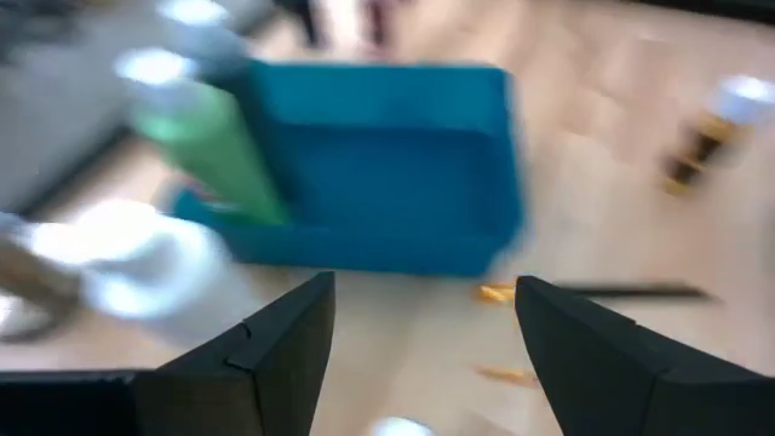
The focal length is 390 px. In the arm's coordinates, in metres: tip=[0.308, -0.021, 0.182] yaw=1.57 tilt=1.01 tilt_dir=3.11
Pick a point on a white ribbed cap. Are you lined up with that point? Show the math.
White ribbed cap: at (744, 98)
Going straight down, the gripper lands at: (397, 421)
Error right in the image ≈ 0.234 m
Error up in the image ≈ 0.177 m
Image right, in the arm's axes = (cos(yaw), sin(yaw)) = (cos(1.57), sin(1.57)) = (0.001, 1.000)
Image up, in the arm's axes = (-sin(yaw), cos(yaw)) = (-1.000, 0.001)
Move = error right × image right + error up × image up = 0.234 × (0.001, 1.000) + 0.177 × (-1.000, 0.001) = (-0.177, 0.234) m
Goal = tip + move = (0.308, -0.021) + (-0.177, 0.234) = (0.131, 0.213) m
Length of the move = √((-0.177)² + 0.234²) = 0.293 m
Lined up (within 0.02 m)? 0.293 ≥ 0.02, so no
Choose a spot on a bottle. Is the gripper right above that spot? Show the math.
Bottle: at (184, 113)
Going straight down, the gripper lands at: (397, 421)
Error right in the image ≈ -0.123 m
Error up in the image ≈ 0.127 m
Image right, in the arm's axes = (cos(yaw), sin(yaw)) = (cos(1.57), sin(1.57)) = (0.001, 1.000)
Image up, in the arm's axes = (-sin(yaw), cos(yaw)) = (-1.000, 0.001)
Move = error right × image right + error up × image up = -0.123 × (0.001, 1.000) + 0.127 × (-1.000, 0.001) = (-0.127, -0.123) m
Goal = tip + move = (0.308, -0.021) + (-0.127, -0.123) = (0.181, -0.144) m
Length of the move = √((-0.127)² + (-0.123)²) = 0.177 m
Lined up (within 0.02 m)? 0.177 ≥ 0.02, so no
